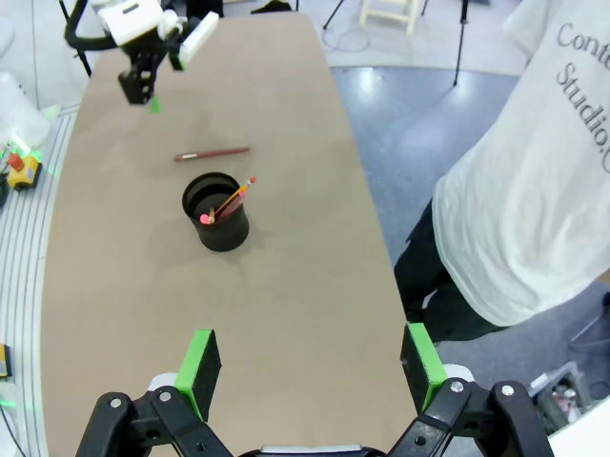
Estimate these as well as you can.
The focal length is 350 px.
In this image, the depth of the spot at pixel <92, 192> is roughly 56.4 cm.
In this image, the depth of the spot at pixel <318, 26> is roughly 232.3 cm.
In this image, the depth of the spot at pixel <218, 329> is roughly 47.6 cm.
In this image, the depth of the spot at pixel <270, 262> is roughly 52.4 cm.
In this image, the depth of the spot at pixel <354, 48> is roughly 220.7 cm.
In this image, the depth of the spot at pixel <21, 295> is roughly 59.9 cm.
